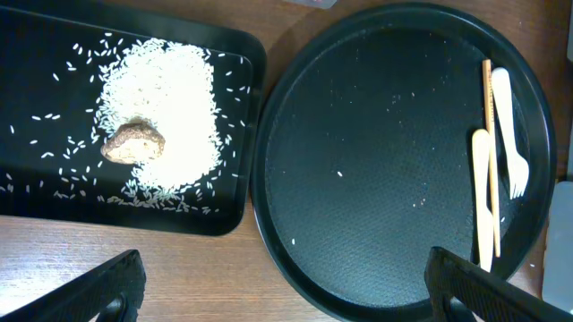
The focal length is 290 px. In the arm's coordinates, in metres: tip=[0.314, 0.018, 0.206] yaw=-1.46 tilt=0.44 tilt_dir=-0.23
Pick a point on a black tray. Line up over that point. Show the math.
Black tray: pixel (372, 114)
Where the gripper would land: (255, 187)
Offset right in the image: about 0.131 m
Offset up in the image: about 0.078 m
Image right, in the arm's axes = (cos(yaw), sin(yaw)) = (cos(-1.46), sin(-1.46)) = (0.111, -0.994)
Image up, in the arm's axes = (-sin(yaw), cos(yaw)) = (0.994, 0.111)
Move = offset right * image right + offset up * image up = 0.131 * (0.111, -0.994) + 0.078 * (0.994, 0.111) = (0.092, -0.122) m
Goal = tip + move = (0.314, 0.018) + (0.092, -0.122) = (0.406, -0.104) m
Distance to move = sqrt(0.092^2 + (-0.122)^2) = 0.153 m
Lined up before the move (within 0.02 m)? 0.153 >= 0.02, so no
